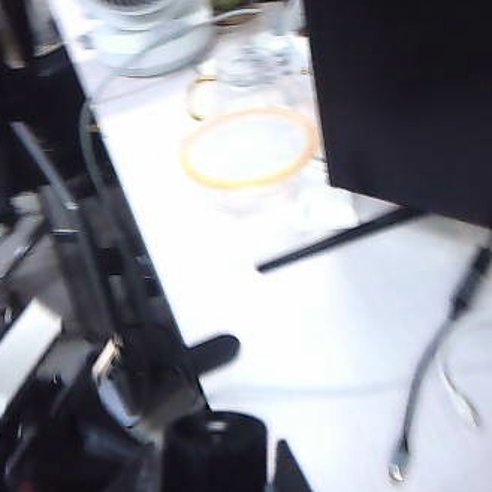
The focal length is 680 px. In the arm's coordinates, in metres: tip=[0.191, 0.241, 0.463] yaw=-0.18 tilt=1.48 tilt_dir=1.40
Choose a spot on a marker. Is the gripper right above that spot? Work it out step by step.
Marker: at (213, 461)
Spot straight below the gripper: (221, 449)
Error right in the picture ≈ 0.000 m
Error up in the picture ≈ -0.005 m
Picture right, in the arm's axes = (cos(yaw), sin(yaw)) = (cos(-0.18), sin(-0.18)) = (0.984, -0.179)
Picture up, in the arm's axes = (-sin(yaw), cos(yaw)) = (0.179, 0.984)
Move = error right · picture right + error up · picture up = 0.000 · (0.984, -0.179) + (-0.005) · (0.179, 0.984) = (-0.001, -0.005) m
Goal = tip + move = (0.191, 0.241) + (-0.001, -0.005) = (0.190, 0.236) m
Length of the move = √((-0.001)² + (-0.005)²) = 0.005 m
Lined up (within 0.02 m)? 0.005 < 0.02, so yes
